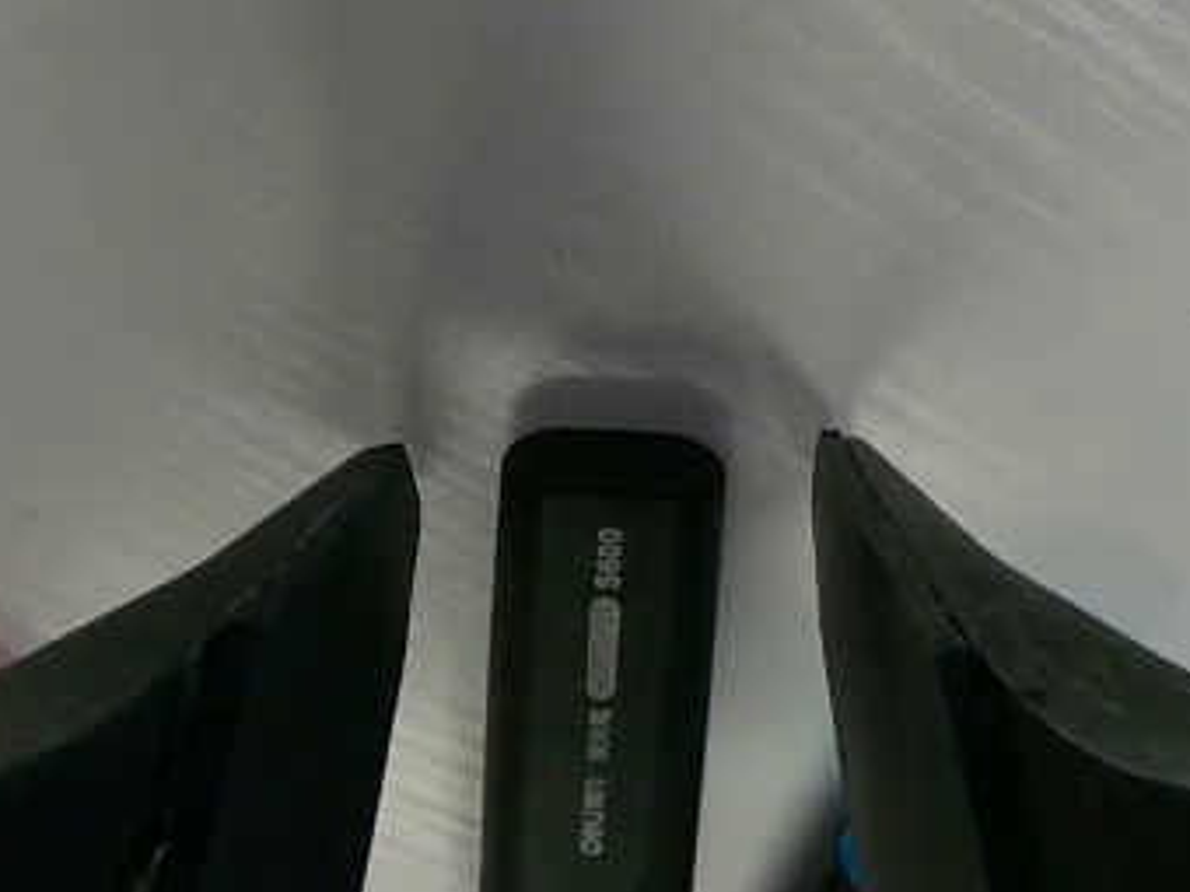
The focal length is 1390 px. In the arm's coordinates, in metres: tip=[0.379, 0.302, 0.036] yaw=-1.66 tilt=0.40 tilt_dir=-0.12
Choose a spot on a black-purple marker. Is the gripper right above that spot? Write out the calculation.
Black-purple marker: at (610, 519)
Where the gripper would land: (612, 465)
Error right in the image ≈ 0.000 m
Error up in the image ≈ -0.002 m
Image right, in the arm's axes = (cos(yaw), sin(yaw)) = (cos(-1.66), sin(-1.66)) = (-0.089, -0.996)
Image up, in the arm's axes = (-sin(yaw), cos(yaw)) = (0.996, -0.089)
Move = error right × image right + error up × image up = 0.000 × (-0.089, -0.996) + (-0.002) × (0.996, -0.089) = (-0.002, 0.000) m
New position = tip + move = (0.379, 0.302) + (-0.002, 0.000) = (0.377, 0.302) m
Distance to move = √((-0.002)² + 0.000²) = 0.002 m
Lined up (within 0.02 m)? 0.002 < 0.02, so yes
